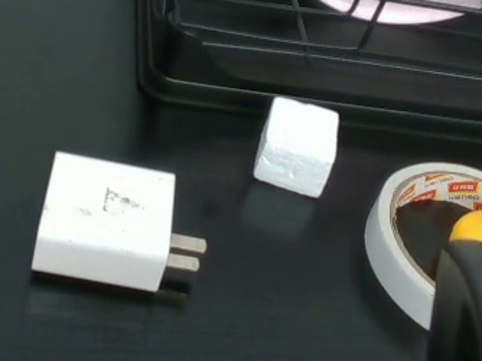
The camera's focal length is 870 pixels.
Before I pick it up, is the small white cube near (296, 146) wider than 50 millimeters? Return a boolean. False
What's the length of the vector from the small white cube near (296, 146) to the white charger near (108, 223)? 10.6 centimeters
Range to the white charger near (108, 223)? 35.8 centimeters
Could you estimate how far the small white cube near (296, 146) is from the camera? 41.4 centimeters
